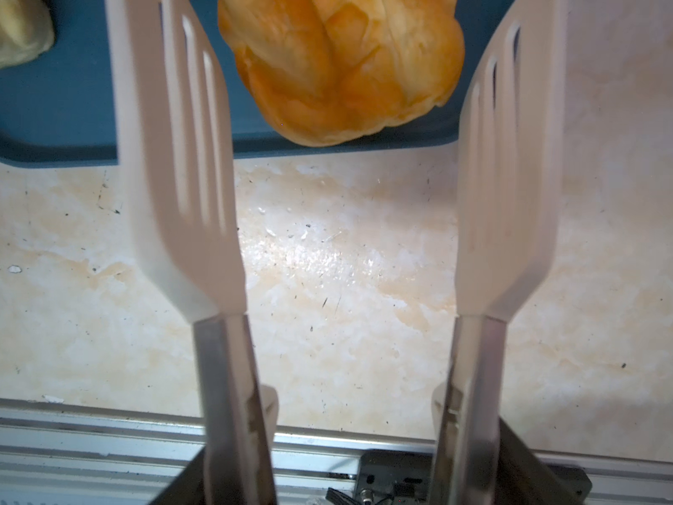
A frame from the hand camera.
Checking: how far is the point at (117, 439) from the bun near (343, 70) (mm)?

303

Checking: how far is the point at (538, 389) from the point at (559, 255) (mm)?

104

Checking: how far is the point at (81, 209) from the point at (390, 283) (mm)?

185

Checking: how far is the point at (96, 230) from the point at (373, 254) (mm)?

164

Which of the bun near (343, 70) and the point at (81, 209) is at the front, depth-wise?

bun near (343, 70)

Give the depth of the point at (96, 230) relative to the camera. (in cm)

17.8

